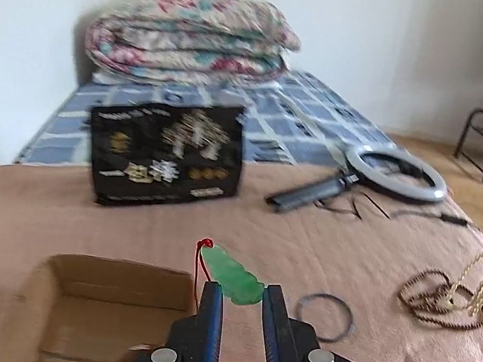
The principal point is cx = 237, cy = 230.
Relative to the camera, where is the green jade pendant? Axes are x right, y up, z forward; units are cm.
Answer: (-0.2, -2.7, 12.9)
